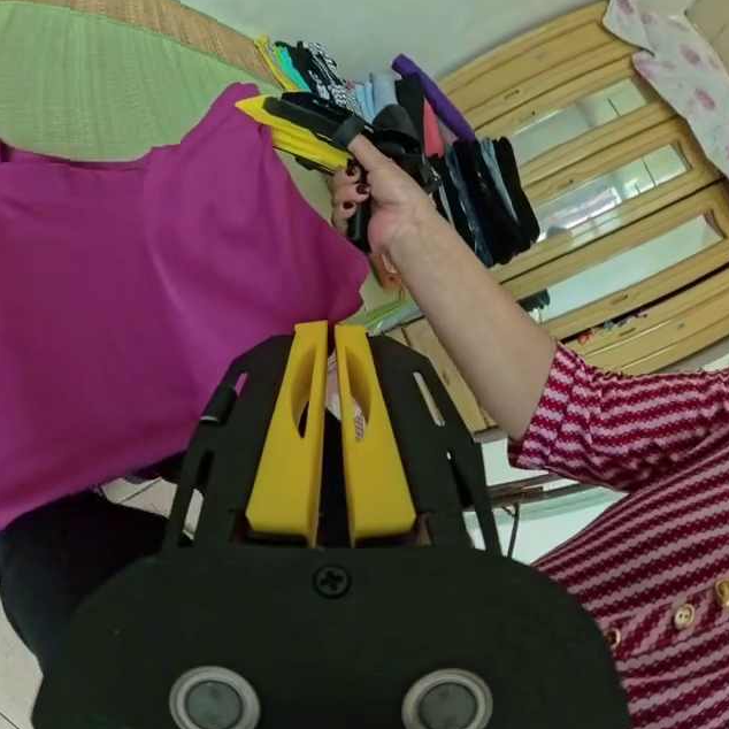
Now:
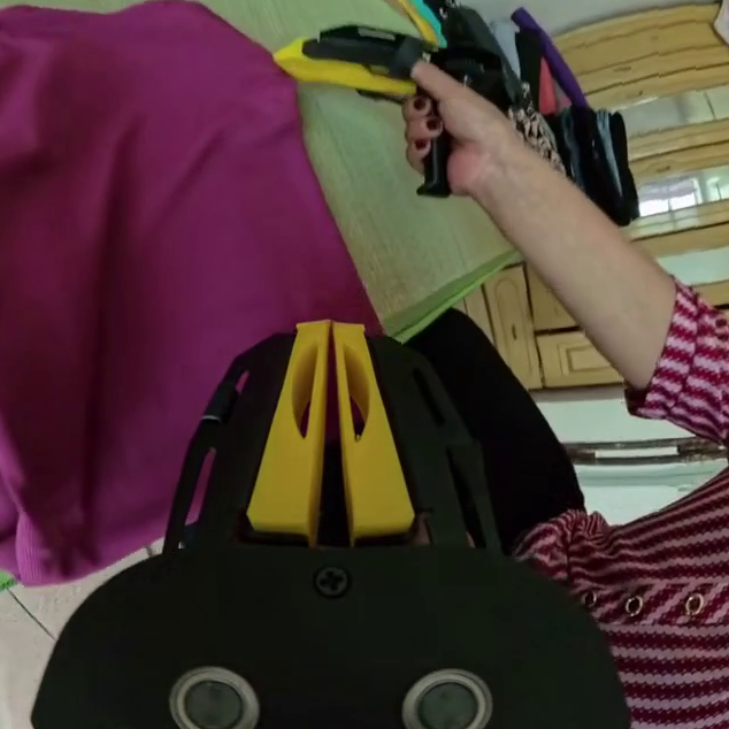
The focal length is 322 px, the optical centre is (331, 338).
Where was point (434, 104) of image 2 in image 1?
moved
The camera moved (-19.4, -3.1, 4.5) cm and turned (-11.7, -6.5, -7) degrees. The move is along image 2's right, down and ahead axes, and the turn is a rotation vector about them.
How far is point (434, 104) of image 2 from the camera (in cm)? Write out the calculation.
In image 1: it moved, so can't triangulate
Depth by eye ≈ 19.7 cm
